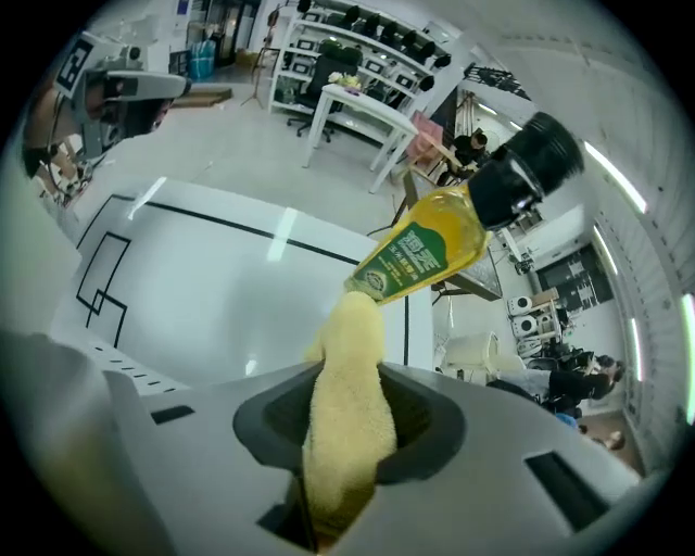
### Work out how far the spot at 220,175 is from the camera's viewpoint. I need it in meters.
About 1.04 meters from the camera.

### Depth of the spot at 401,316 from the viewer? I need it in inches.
Estimated at 8 inches.

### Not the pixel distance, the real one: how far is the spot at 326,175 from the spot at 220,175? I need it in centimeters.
That's roughly 99 centimeters.

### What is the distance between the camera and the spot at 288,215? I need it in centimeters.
It's 20 centimeters away.

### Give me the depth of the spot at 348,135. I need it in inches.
It's roughly 83 inches from the lens.

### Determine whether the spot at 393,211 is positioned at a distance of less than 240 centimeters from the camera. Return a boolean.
True

